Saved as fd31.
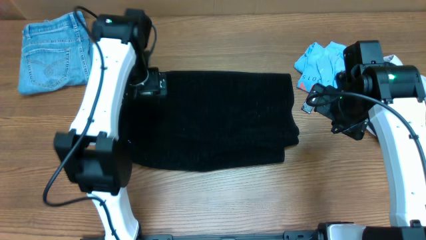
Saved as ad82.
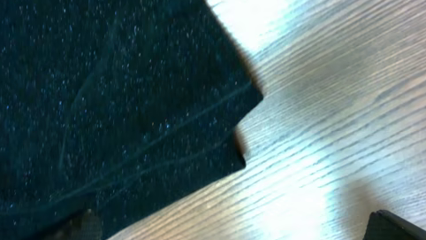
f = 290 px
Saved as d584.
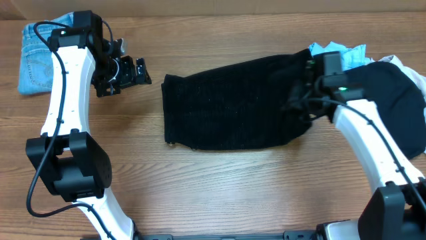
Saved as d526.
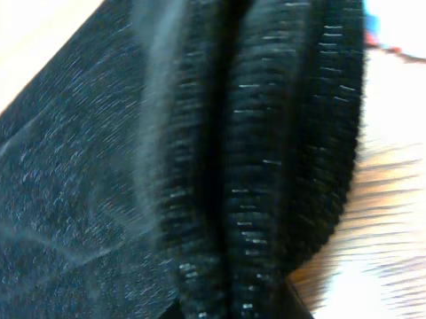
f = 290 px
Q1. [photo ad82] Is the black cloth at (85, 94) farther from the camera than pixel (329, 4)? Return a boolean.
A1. true

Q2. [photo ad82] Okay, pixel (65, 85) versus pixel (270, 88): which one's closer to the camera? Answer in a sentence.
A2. The nearer one is pixel (270, 88).

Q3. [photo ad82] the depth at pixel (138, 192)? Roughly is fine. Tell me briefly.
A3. About 14 inches.

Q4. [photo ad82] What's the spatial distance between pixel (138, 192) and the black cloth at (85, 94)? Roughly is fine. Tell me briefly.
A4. Straight line: 5 inches.

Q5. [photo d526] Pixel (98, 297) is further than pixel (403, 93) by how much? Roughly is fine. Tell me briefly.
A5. Looks like 4 inches.

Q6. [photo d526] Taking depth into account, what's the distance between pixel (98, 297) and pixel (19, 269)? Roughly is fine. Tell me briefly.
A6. Looks like 4 inches.

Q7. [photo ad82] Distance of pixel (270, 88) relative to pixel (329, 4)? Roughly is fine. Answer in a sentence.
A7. It comes to 4 inches.

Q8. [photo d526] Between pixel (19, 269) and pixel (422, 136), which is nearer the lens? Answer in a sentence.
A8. Pixel (422, 136) is closer.

